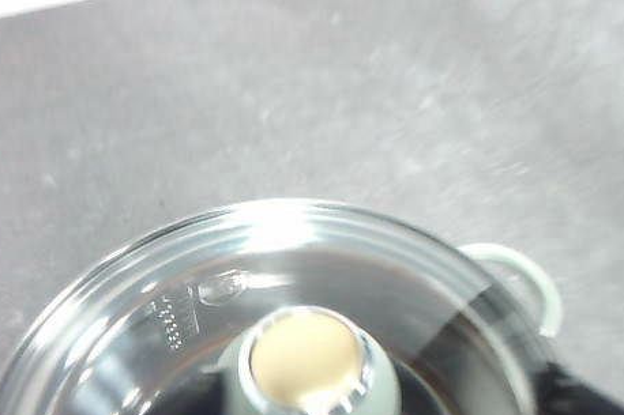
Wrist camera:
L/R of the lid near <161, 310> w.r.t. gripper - left
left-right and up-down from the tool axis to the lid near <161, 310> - 105 mm left and 54 mm down
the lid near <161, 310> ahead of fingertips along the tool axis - 154 mm
